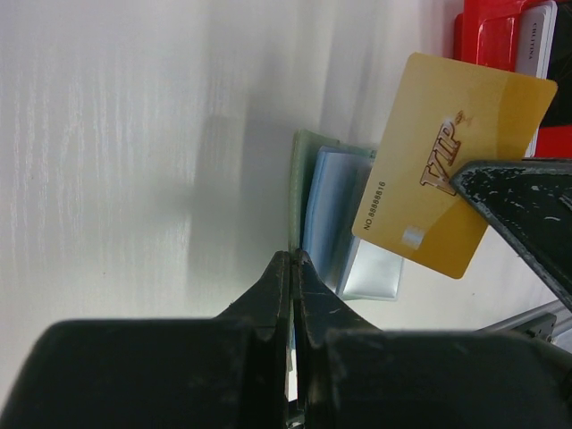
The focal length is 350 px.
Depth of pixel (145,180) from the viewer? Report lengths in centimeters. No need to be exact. 15 centimeters
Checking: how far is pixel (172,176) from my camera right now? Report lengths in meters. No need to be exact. 0.16 meters
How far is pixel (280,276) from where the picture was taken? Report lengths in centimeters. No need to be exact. 11 centimeters
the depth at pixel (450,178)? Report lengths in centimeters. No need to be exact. 14 centimeters
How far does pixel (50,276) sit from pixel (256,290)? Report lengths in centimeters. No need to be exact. 10 centimeters
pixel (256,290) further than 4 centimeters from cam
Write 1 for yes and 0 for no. 1
